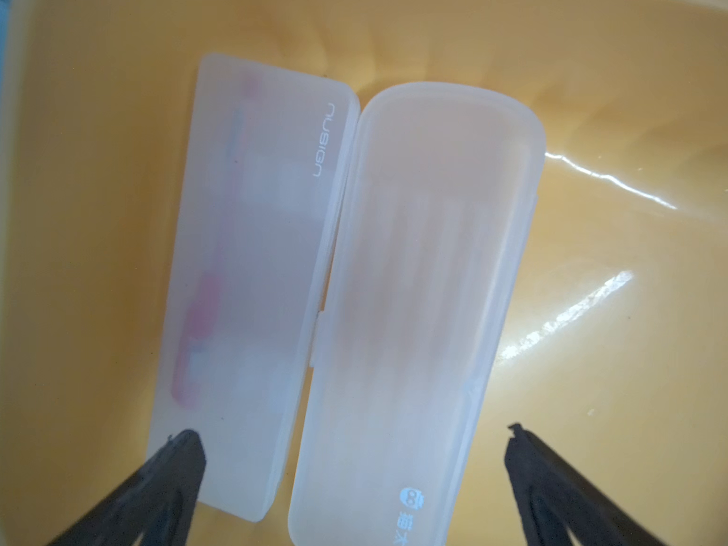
### what is the distance from camera to the spot at pixel [484, 425] minus the distance to the round-ended frosted case located at [424, 294]
(Unit: centimeters)
2.8

### what is the distance from camera to the spot at pixel [321, 400] minus the distance to the spot at pixel [521, 108]
(Unit: centimeters)
2.9

### I'd like the distance from the camera to the square-cornered frosted case located at [253, 284]. (Unit: centimeters)
14.5

### Determine whether the spot at pixel [343, 394] is positioned at a distance of less than 6 cm from the camera. Reply YES or NO.
NO

### What is the direct line distance between the round-ended frosted case located at [424, 294] and the square-cornered frosted case located at [253, 284]? (Unit: centimeters)
7.7

### Guess how far the spot at pixel [607, 401] is from the lens. (Unit: centimeters)
15.5

### the depth at the spot at pixel [559, 139]? (Unit: centimeters)
13.3

